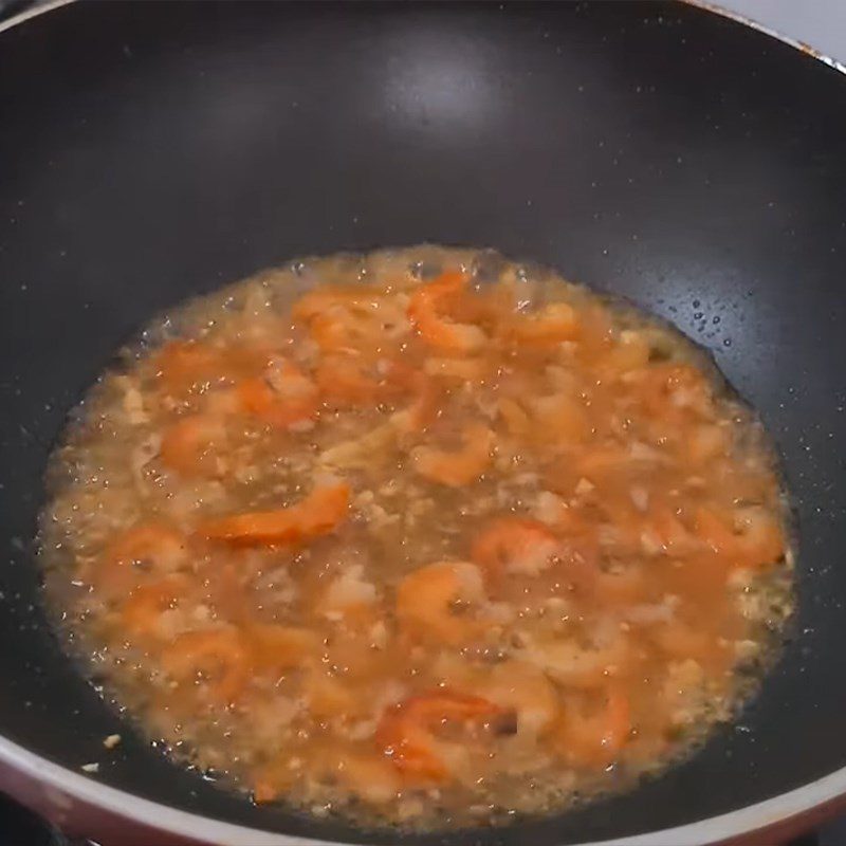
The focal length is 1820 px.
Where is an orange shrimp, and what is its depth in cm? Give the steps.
Pixel: (283, 520)
Edges: (200, 533), (348, 506)
Size in pixels = sqrt((348 - 200)^2 + (533 - 506)^2) = 150 px
Actual size: about 4.2 cm
Distance = focal length * actual size / size in pixels = 1820 * 4.2 / 150 = 51.0 cm
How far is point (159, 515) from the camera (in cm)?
51.5
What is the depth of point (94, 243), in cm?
56.0
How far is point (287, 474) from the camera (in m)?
0.53
